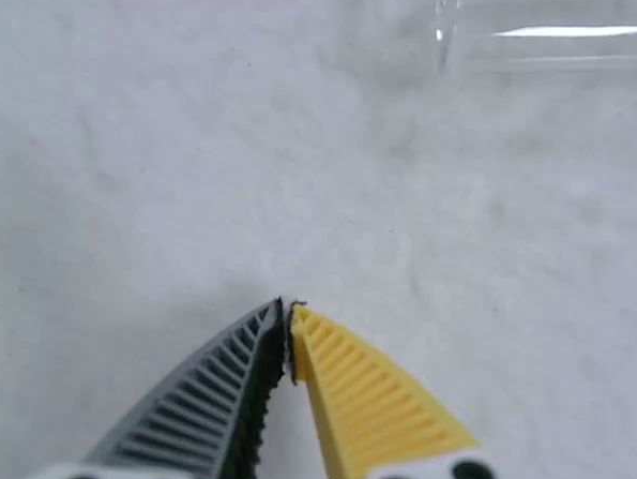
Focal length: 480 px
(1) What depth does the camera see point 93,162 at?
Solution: ~0.165 m
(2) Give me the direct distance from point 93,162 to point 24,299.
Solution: ~0.051 m
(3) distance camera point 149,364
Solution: ~0.151 m
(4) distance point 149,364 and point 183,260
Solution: ~0.034 m
